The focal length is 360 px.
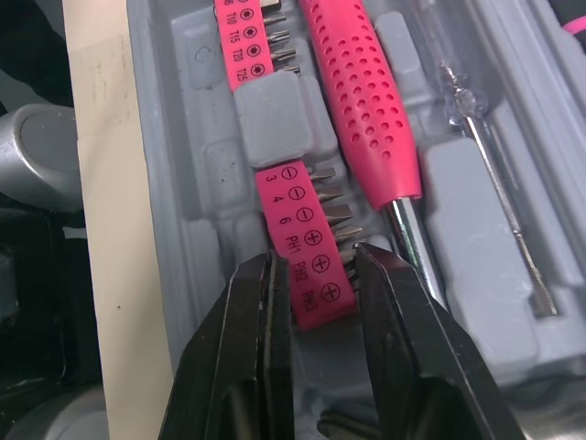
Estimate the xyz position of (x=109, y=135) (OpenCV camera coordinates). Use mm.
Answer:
(-73, -34, 142)

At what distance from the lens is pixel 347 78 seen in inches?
4.44

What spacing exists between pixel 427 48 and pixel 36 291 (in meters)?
0.285

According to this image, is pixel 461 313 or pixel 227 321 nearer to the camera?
pixel 227 321

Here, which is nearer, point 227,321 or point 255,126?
point 227,321

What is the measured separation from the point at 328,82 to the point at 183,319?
3.36 inches

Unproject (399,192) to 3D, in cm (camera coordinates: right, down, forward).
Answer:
(3.0, -0.8, 10.3)

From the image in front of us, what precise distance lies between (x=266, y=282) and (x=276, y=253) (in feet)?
0.083

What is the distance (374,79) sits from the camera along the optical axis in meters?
0.111

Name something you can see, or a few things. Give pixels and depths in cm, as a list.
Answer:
- hammer (362, 102): 11.1 cm
- pink bit strip (308, 220): 10.6 cm

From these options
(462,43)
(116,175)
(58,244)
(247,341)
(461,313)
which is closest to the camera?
(247,341)

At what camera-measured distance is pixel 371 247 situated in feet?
0.313

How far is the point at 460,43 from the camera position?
0.114 metres

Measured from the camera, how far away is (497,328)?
89mm

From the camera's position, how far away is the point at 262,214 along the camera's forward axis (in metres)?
0.110

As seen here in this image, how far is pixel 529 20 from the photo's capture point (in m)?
0.108

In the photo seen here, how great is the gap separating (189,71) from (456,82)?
3.69 inches

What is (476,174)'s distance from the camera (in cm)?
10.1
